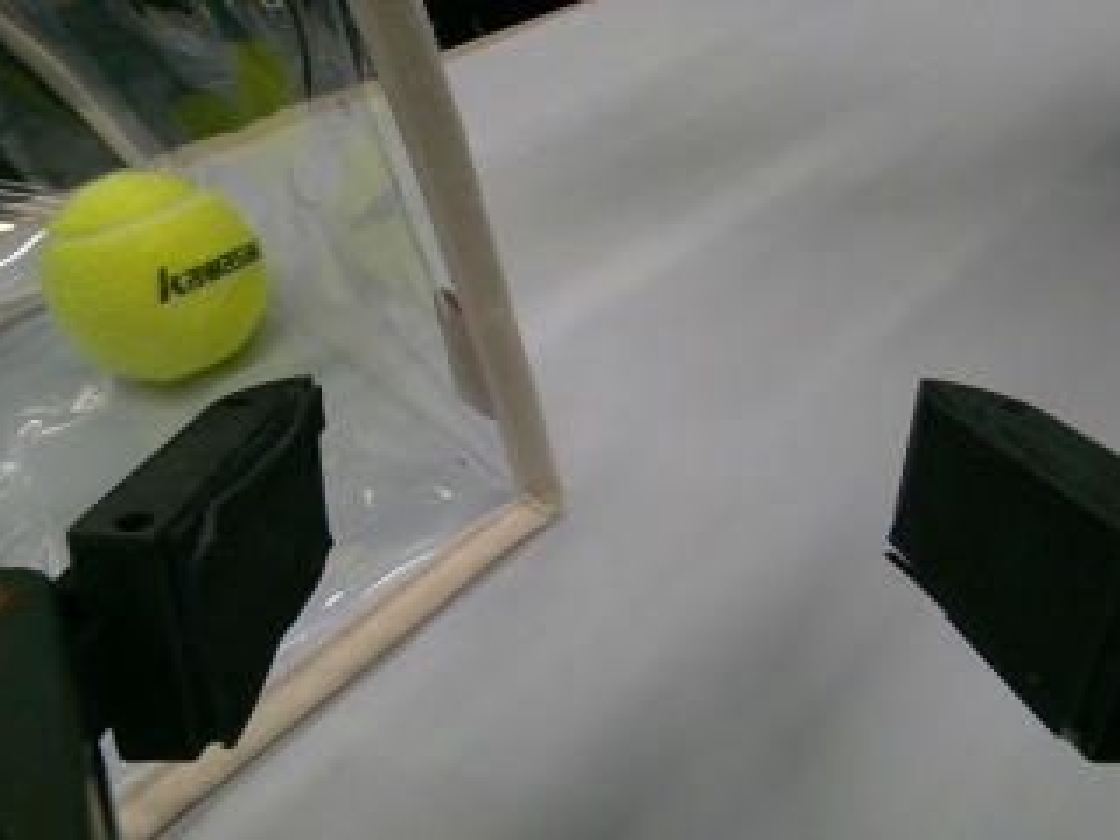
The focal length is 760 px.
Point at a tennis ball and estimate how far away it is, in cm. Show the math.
Location: (148, 253)
Edge pixels: (155, 173), (155, 379)
Size in the image = 379 - 173 = 206 px
Real size ≈ 6.4 cm
Depth = focal length * real size / size in the image = 760 * 6.4 / 206 = 23.6 cm
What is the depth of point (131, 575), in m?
0.067
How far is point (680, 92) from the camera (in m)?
0.425
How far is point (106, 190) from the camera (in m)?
0.227
